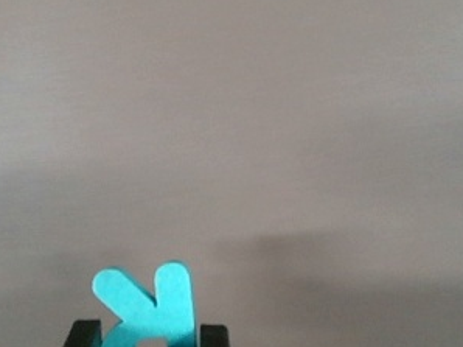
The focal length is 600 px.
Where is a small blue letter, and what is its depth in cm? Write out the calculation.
Position in the image: (167, 316)
Edges: (106, 336), (194, 327)
Apparent span = √((194 - 106)² + (336 - 327)²) = 88 px
Real span ≈ 2.1 cm
Depth = focal length · real span / apparent span = 600 · 2.1 / 88 = 14.3 cm
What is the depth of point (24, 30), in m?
0.238
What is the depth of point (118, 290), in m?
0.149
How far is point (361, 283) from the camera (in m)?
0.219
